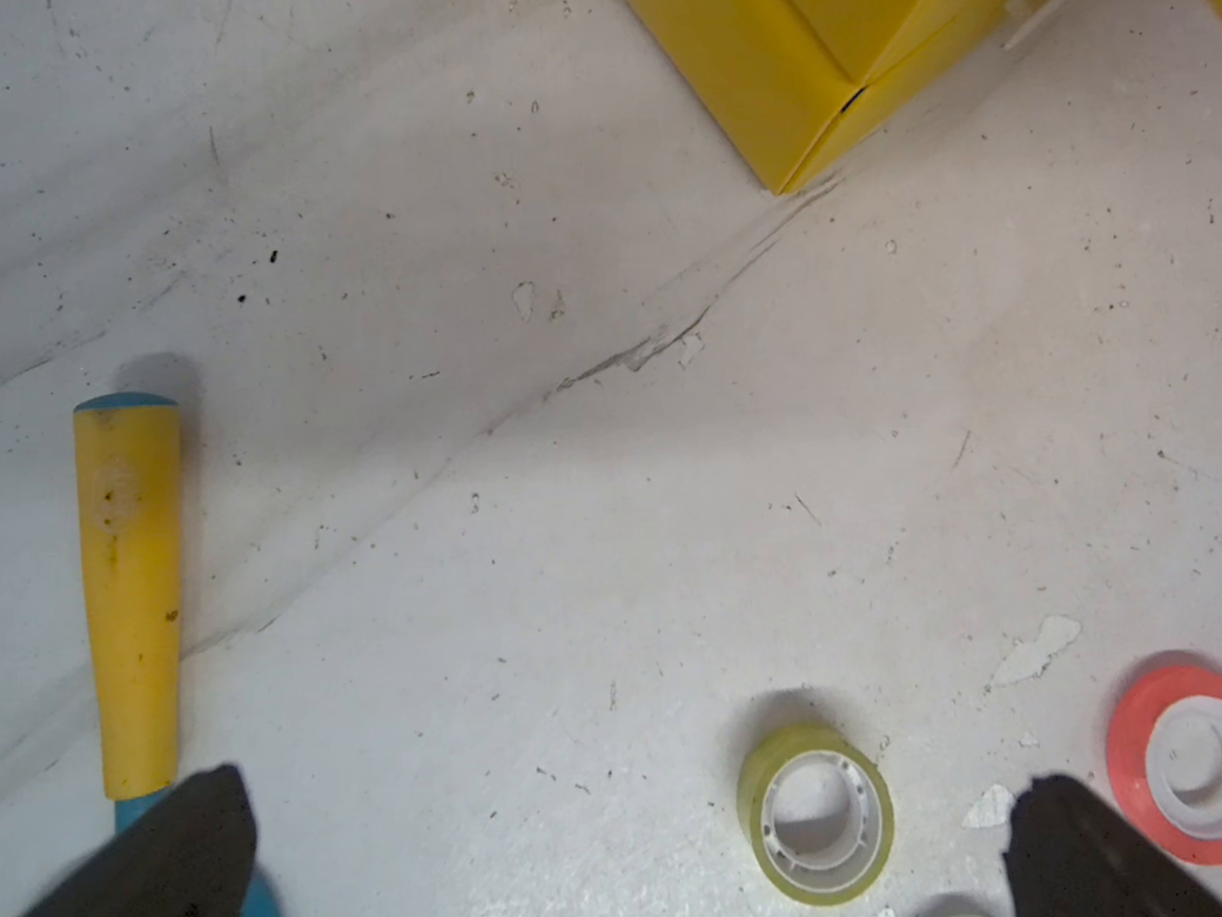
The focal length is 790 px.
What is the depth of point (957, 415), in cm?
26.3
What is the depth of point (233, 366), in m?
0.246
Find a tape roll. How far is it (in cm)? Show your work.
Position in the image: (812, 789)
Edges: (752, 842), (885, 784)
Span in the image = √((885 − 752)² + (842 − 784)²) = 145 px
Actual span ≈ 4.2 cm
Distance from the camera = focal length × actual span / span in the image = 790 × 4.2 / 145 = 22.9 cm
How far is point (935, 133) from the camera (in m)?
0.275
